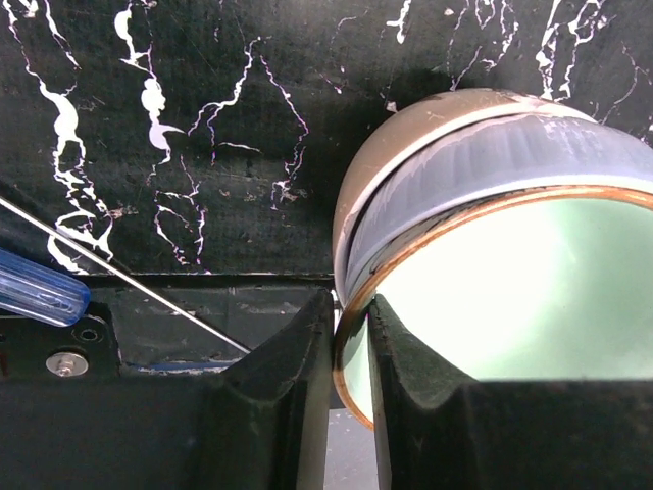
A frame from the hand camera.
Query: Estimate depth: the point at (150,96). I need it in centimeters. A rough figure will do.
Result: ~18 cm
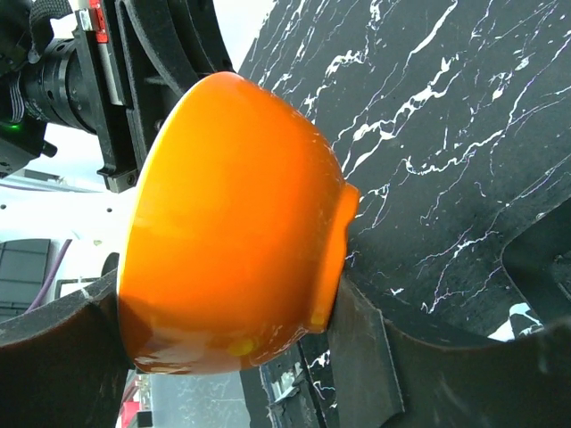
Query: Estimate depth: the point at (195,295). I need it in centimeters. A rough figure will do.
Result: ~10 cm
